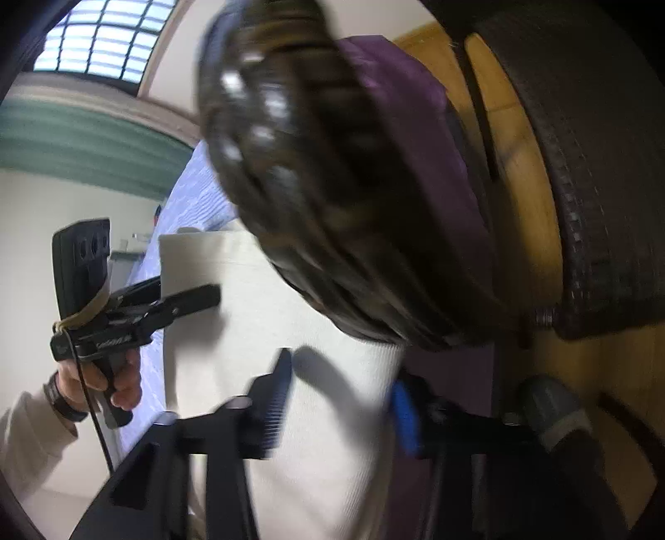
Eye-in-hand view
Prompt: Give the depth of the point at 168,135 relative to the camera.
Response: 1.245 metres.

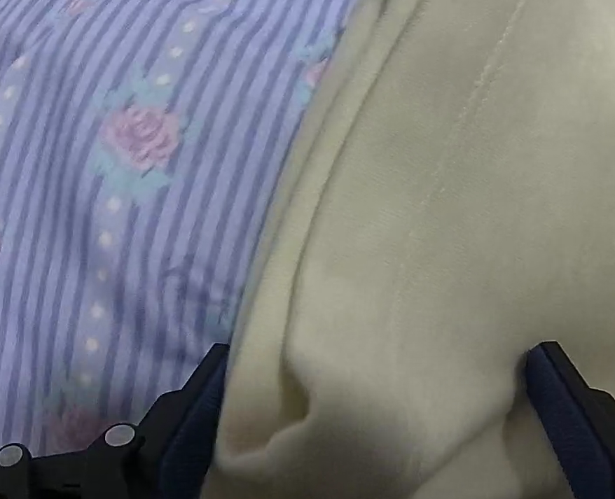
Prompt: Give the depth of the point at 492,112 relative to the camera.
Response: 0.095 metres.

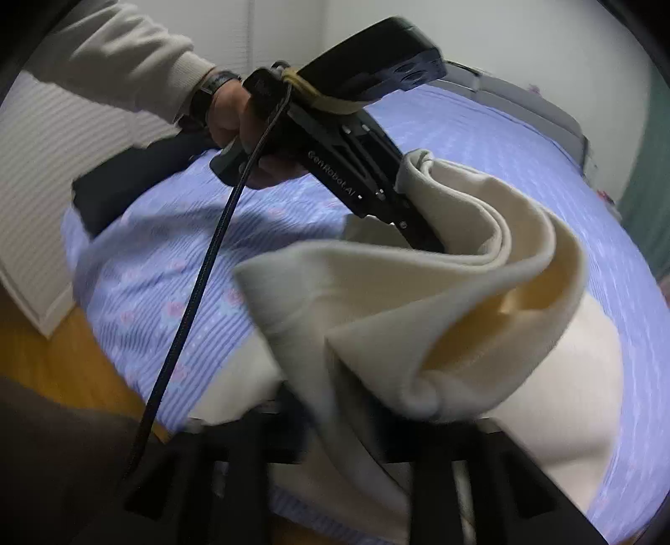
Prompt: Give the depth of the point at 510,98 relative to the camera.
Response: 1.208 metres.

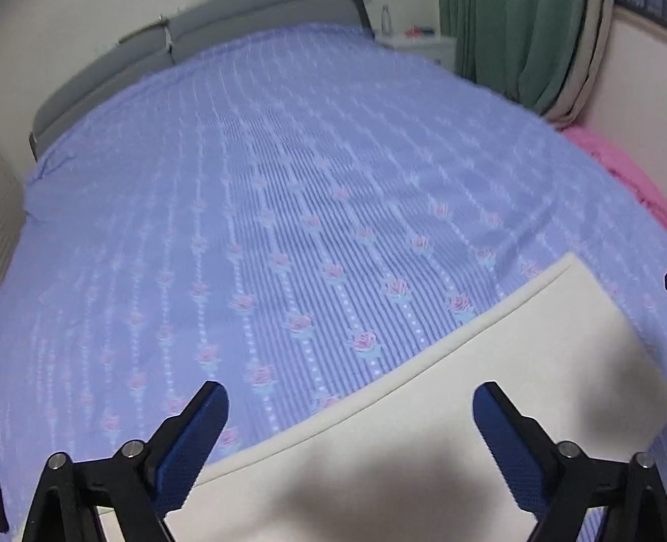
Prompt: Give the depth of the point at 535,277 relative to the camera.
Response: 0.321 metres.

